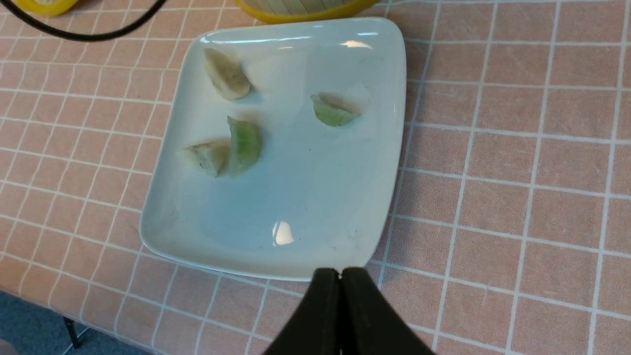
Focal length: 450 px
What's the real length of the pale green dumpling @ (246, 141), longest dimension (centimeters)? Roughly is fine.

Approximately 4 centimetres.

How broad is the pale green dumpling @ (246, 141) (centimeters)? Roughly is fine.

3 centimetres or so.

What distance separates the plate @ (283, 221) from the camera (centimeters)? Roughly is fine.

Maybe 38 centimetres.

